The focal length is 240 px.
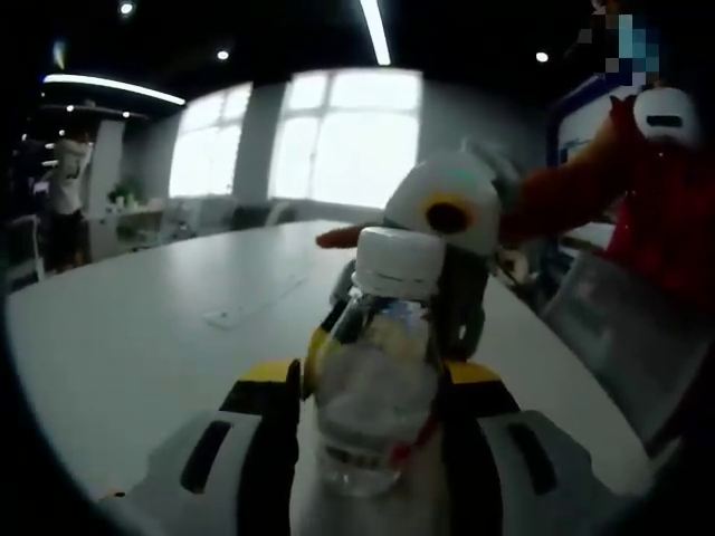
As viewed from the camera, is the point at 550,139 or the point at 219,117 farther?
the point at 219,117

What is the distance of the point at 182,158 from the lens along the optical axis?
9.426 ft

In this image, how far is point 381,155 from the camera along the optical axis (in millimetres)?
2435

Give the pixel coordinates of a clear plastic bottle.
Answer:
(375, 390)

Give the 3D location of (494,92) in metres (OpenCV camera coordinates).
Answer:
(1.477, -1.971, 1.924)

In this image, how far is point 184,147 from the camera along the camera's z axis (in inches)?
111.34

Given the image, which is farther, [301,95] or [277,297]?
[301,95]

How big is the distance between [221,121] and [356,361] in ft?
13.18

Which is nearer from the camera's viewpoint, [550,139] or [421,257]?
[421,257]

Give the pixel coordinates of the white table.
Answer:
(123, 357)

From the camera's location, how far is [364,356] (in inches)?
3.16

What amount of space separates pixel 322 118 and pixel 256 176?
3.694 ft

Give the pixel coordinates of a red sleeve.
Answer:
[570,192]

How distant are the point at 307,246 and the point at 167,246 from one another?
0.57m

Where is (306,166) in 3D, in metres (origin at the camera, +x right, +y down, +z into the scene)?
(-0.721, -1.138, 2.617)

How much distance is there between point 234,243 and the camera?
80.0cm

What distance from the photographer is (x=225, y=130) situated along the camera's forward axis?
8.710ft

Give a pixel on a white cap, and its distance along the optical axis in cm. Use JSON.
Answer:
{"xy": [397, 264], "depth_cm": 7.8}

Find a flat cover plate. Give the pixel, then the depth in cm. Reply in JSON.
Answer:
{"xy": [239, 313], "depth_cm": 33.5}

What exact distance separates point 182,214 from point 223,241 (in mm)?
1930

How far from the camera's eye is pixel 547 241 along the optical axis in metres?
1.85

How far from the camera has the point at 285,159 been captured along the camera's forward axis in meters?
2.64
